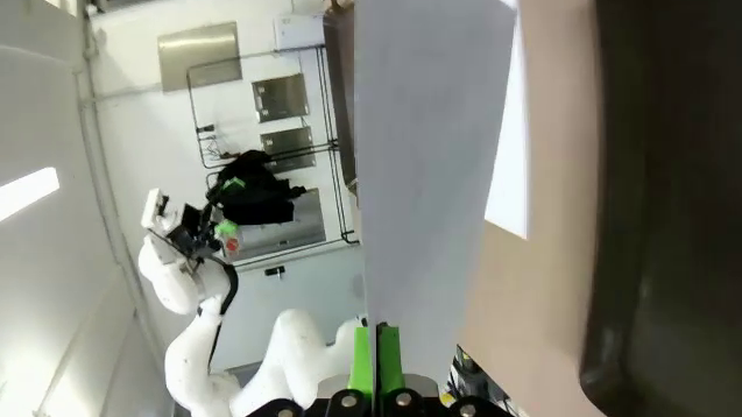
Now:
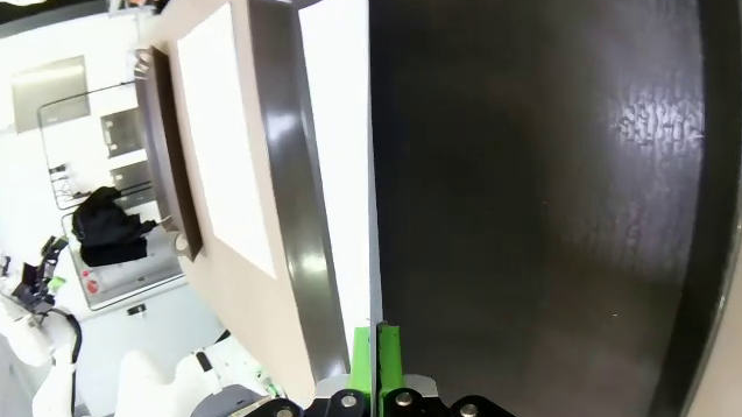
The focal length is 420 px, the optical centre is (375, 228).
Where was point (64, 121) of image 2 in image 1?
[214, 84]
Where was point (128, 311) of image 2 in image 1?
[266, 272]
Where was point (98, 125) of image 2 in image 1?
[249, 90]
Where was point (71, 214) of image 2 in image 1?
[217, 173]
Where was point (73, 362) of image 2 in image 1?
[221, 314]
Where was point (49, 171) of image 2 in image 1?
[196, 130]
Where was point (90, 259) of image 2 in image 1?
[234, 217]
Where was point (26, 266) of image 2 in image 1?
[187, 207]
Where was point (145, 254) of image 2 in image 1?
[290, 218]
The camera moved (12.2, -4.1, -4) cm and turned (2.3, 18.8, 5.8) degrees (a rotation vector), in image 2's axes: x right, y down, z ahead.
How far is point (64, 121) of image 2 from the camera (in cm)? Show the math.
Same point in image 1: (214, 84)
Lens distortion: too large to triangulate
Depth by eye: about 316.8 cm
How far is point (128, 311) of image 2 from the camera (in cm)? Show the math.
Same point in image 1: (266, 272)
Lens distortion: too large to triangulate
Depth by eye: about 397.0 cm
